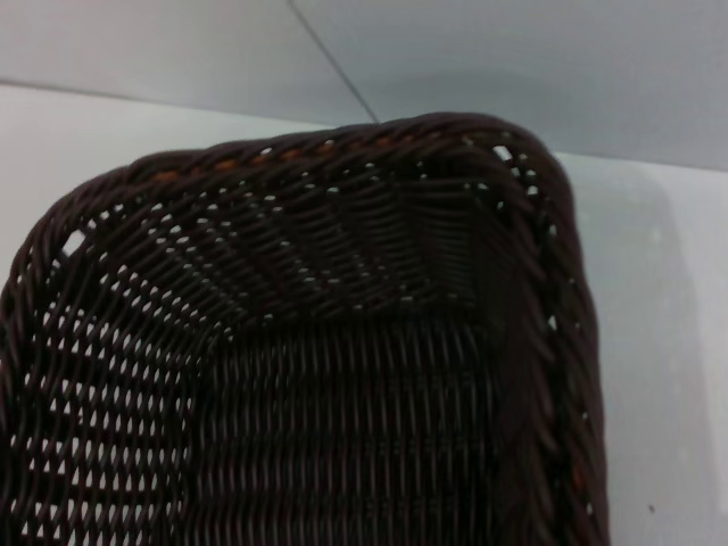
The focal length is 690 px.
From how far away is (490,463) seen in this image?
0.895 feet

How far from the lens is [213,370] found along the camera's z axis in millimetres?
335

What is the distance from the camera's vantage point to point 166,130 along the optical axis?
1.344 ft

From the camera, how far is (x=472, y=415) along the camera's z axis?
281mm

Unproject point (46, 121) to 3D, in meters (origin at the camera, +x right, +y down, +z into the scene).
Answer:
(-0.212, -0.100, 0.454)

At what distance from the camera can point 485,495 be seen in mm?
269

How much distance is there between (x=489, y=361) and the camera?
0.286m

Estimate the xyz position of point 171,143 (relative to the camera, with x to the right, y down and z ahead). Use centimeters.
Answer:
(-11.7, -7.6, 40.4)

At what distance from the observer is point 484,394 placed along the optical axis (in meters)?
0.282

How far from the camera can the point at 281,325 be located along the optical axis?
33.0 cm

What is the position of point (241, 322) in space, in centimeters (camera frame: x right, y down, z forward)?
(-6.4, 2.3, 33.7)

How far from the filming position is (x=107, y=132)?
0.428 meters
